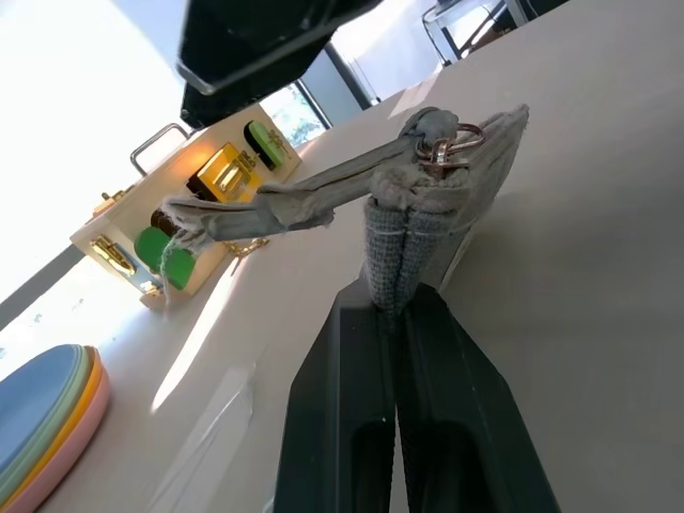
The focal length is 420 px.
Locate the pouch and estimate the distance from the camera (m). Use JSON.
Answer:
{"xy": [422, 176], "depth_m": 0.076}

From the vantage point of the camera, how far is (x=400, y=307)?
77 mm

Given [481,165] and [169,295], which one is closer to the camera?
[481,165]

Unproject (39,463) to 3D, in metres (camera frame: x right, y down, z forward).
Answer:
(-0.230, 0.153, 0.317)

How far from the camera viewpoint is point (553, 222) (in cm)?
22.3

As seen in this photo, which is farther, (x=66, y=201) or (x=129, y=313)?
(x=66, y=201)

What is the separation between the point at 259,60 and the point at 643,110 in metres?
0.270

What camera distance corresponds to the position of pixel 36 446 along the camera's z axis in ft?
1.039

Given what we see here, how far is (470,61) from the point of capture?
0.533 m

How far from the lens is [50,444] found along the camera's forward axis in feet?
1.057

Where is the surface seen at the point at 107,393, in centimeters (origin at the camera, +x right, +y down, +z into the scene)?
(-21.3, 12.0, 38.0)

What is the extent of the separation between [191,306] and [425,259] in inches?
17.21

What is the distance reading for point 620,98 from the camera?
10.73 inches

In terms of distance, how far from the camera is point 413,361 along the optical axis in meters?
0.066

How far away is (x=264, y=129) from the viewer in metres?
0.611

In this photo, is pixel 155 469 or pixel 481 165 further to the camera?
pixel 155 469

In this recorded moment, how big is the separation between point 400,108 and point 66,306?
64.5 cm
